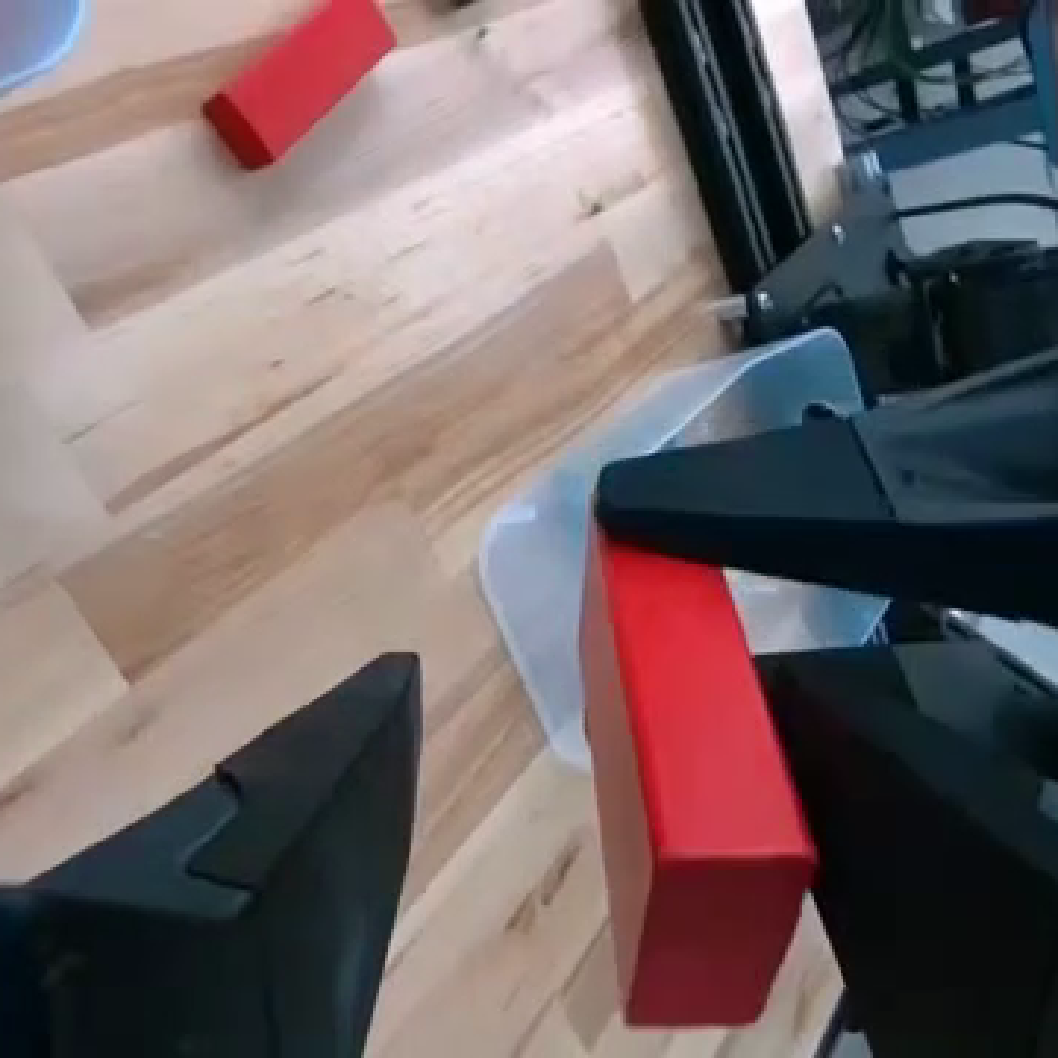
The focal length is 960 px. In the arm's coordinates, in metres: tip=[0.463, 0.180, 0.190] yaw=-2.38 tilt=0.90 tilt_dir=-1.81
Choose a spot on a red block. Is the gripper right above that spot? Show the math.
Red block: at (683, 747)
Spot straight below the gripper: (614, 703)
Error right in the image ≈ -0.002 m
Error up in the image ≈ -0.004 m
Image right, in the arm's axes = (cos(yaw), sin(yaw)) = (cos(-2.38), sin(-2.38)) = (-0.724, -0.690)
Image up, in the arm's axes = (-sin(yaw), cos(yaw)) = (0.690, -0.724)
Move = error right × image right + error up × image up = -0.002 × (-0.724, -0.690) + (-0.004) × (0.690, -0.724) = (-0.001, 0.004) m
New position = tip + move = (0.463, 0.180) + (-0.001, 0.004) = (0.462, 0.184) m
Distance to move = √((-0.001)² + 0.004²) = 0.004 m
Lined up (within 0.02 m)? 0.004 < 0.02, so yes
